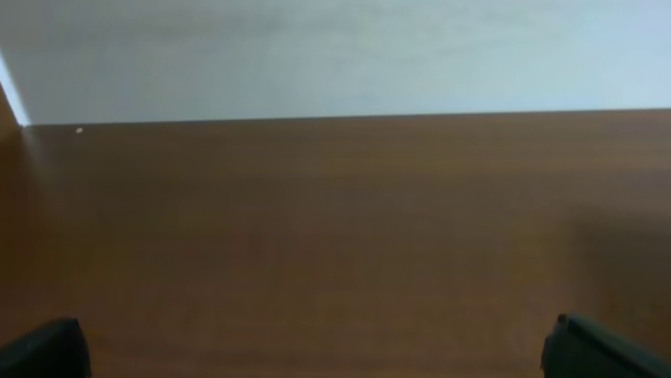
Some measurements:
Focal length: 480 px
**Question:** How much distance separates the camera from the point at (x=382, y=159) (centimetres)?
**Answer:** Depth: 52.2 cm.

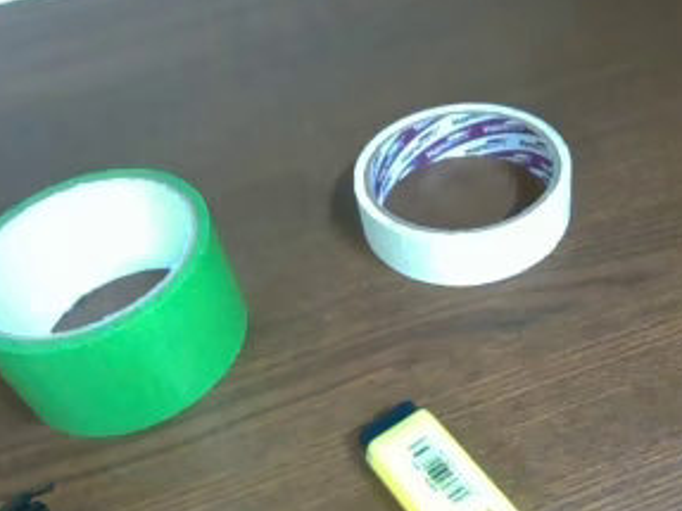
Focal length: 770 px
**Question:** How much distance separates the camera from the point at (x=614, y=493) (centimetres)?
**Answer:** Depth: 23.0 cm.

